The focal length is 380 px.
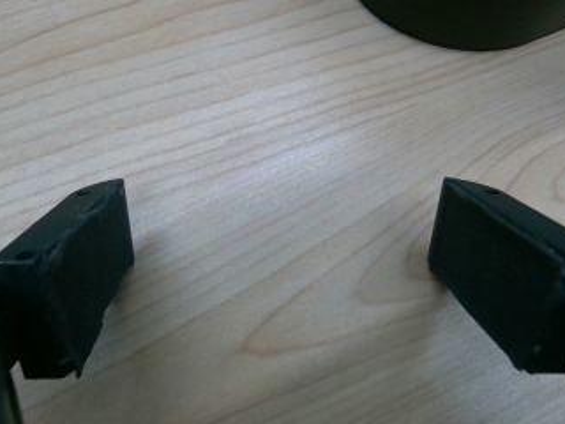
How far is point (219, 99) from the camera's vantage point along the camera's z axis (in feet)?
0.404

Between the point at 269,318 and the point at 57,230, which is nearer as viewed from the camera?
the point at 57,230

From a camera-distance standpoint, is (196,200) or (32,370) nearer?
(32,370)

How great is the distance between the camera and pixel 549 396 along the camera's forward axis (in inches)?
3.69

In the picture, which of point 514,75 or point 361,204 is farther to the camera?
point 514,75

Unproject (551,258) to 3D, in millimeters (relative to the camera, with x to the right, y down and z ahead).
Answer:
(43, 8, 65)

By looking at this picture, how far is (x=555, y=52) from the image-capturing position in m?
0.141

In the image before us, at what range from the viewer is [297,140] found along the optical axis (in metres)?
0.119

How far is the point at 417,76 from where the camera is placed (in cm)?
13.3

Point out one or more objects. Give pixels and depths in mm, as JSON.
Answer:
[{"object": "dark box", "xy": [491, 22], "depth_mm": 127}]

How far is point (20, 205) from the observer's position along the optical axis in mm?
104

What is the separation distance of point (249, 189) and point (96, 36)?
8.2 cm

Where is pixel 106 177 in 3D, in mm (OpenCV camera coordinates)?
(-52, -10, 109)

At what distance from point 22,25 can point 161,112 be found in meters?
0.067

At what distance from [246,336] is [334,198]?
45mm

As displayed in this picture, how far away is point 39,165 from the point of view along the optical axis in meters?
0.109

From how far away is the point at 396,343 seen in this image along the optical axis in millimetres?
96

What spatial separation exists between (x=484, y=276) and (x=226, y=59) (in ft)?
0.336
